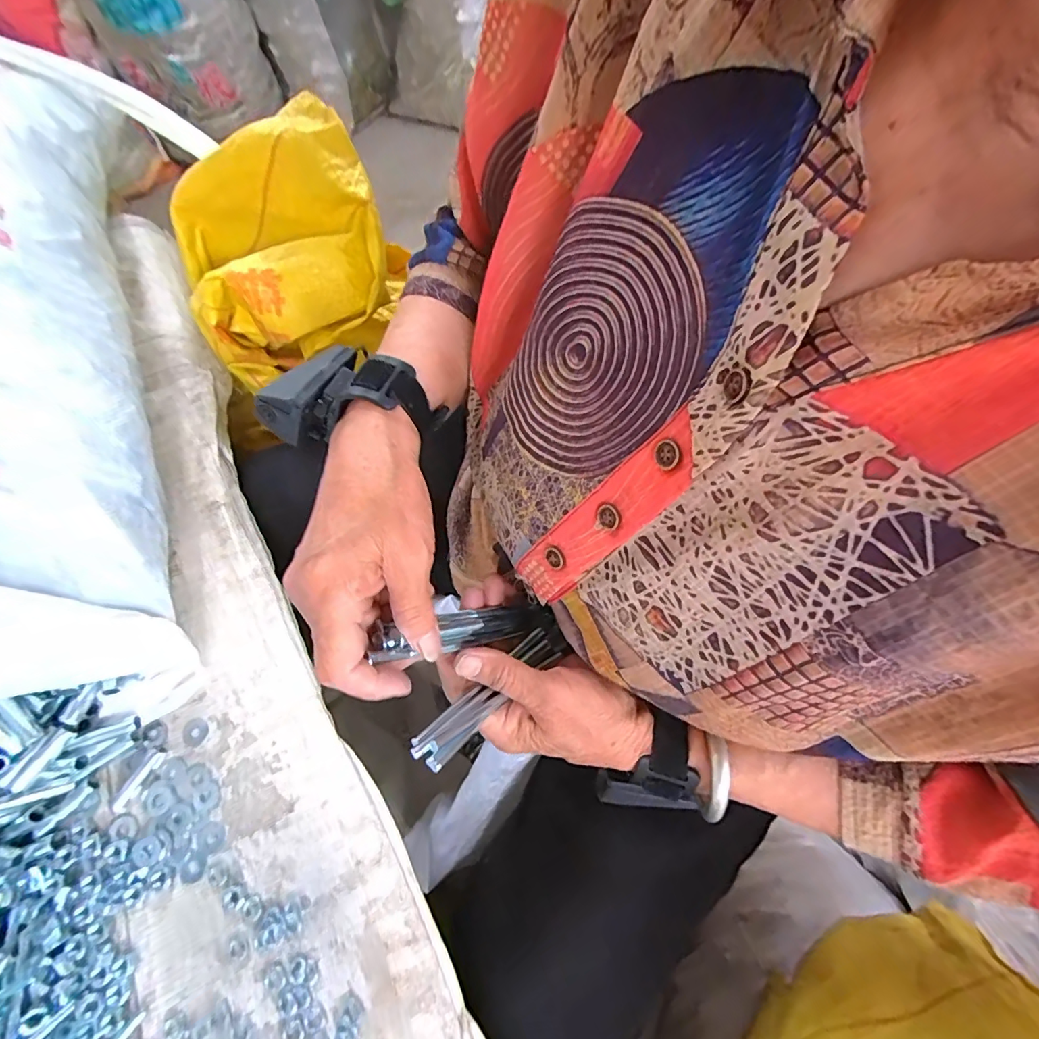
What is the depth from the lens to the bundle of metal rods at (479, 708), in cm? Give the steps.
Edge pixels: (415, 760), (558, 629)
Physical size across the view ≈ 11.9 cm
Apparent size = √((558 − 415)² + (760 − 629)²) = 194 px
Focal length ≈ 490 px
Distance from the camera = focal length × physical size ÷ apparent size = 490 × 11.9 ÷ 194 = 30.1 cm
